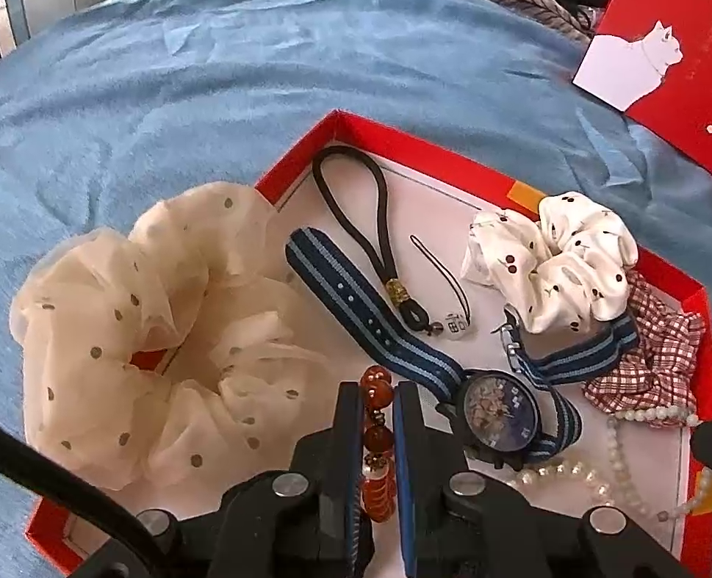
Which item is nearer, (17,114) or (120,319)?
(120,319)

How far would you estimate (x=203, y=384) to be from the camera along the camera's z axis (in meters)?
0.148

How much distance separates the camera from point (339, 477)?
84 millimetres

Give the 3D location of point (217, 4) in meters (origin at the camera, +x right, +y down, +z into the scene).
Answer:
(-0.148, -0.294, 0.386)

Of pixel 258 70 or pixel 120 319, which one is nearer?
pixel 120 319

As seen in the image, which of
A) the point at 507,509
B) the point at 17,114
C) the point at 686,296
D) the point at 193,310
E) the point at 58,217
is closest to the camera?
the point at 507,509

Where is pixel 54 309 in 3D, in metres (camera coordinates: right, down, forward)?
(-0.091, 0.007, 0.115)

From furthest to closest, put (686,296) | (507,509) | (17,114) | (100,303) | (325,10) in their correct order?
(325,10)
(17,114)
(686,296)
(100,303)
(507,509)

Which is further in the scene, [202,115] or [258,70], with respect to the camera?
[258,70]

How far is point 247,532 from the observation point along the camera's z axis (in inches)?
2.65

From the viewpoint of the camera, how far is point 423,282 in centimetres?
21.6

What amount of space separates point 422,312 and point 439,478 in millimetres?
118

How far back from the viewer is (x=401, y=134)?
24.6 centimetres

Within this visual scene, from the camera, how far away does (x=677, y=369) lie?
7.15 inches

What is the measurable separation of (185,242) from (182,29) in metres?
0.324

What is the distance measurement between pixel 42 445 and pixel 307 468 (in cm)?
8.6

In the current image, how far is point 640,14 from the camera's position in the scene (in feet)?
1.067

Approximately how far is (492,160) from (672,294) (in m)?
0.150

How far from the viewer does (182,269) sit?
0.149 metres

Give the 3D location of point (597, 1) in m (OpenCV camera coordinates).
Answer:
(0.327, -0.395, 0.462)

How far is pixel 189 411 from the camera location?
0.432ft

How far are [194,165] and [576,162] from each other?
26.7cm
